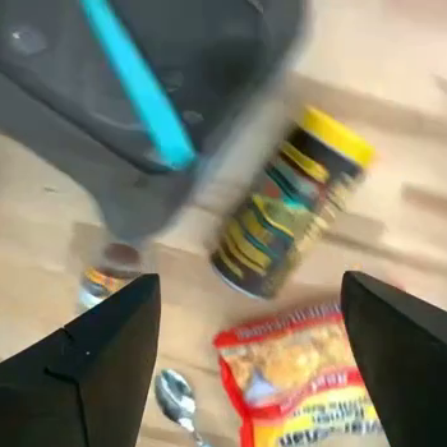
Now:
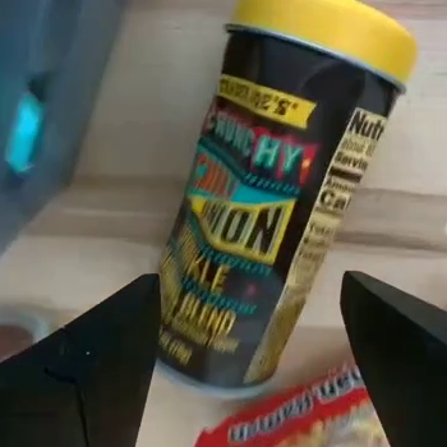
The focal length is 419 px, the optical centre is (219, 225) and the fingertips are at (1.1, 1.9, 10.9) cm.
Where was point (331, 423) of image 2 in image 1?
[298, 332]
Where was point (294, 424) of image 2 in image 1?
[277, 331]
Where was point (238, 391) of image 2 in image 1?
[259, 295]
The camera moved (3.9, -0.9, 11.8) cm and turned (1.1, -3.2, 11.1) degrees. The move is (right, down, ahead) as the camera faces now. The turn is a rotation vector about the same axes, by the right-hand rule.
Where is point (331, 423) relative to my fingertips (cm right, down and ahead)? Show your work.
Match in image 1: (298, 332)
Lens distortion: small
Corrected for the turn = (298, 332) rotated by (-1.1, 3.2, -11.1) degrees = (343, 322)
Shift in y = 322 − 423 = -101 px
Pixels from centre = 322 − 225 = 97 px
Depth = (focal length × move down − pixels from centre × move ahead) ÷ shift = (419 × (-0.9) − 97 × 11.8) ÷ (-101) = (-377.1 − 1144.6) ÷ (-101) = -1521.7 ÷ (-101) = 15.1 cm
Right of the camera = (x − centre x) × depth ÷ focal length = (331 − 219) × 15.1 ÷ 419 = 4.0 cm
Down from the camera = (y − centre y) × depth ÷ focal length = (423 − 225) × 15.1 ÷ 419 = 7.1 cm
From the fingertips = (right, down, depth) − fingertips = (4.0, 7.1, 15.1) − (1.1, 1.9, 10.9) = (2.9, 5.2, 4.2) cm
Between the fingers? no
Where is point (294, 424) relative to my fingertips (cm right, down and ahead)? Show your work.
Match in image 1: (277, 331)
Lens distortion: small
Corrected for the turn = (277, 331) rotated by (-1.1, 3.2, -11.1) degrees = (322, 325)
Shift in y = 325 − 424 = -99 px
Pixels from centre = 325 − 225 = 100 px
Depth = (focal length × move down − pixels from centre × move ahead) ÷ shift = (419 × (-0.9) − 100 × 11.8) ÷ (-99) = (-377.1 − 1180) ÷ (-99) = -1557.1 ÷ (-99) = 15.7 cm
Right of the camera = (x − centre x) × depth ÷ focal length = (294 − 219) × 15.7 ÷ 419 = 2.8 cm
Down from the camera = (y − centre y) × depth ÷ focal length = (424 − 225) × 15.7 ÷ 419 = 7.5 cm
From the fingertips = (right, down, depth) − fingertips = (2.8, 7.5, 15.7) − (1.1, 1.9, 10.9) = (1.7, 5.6, 4.8) cm
Between the fingers? no
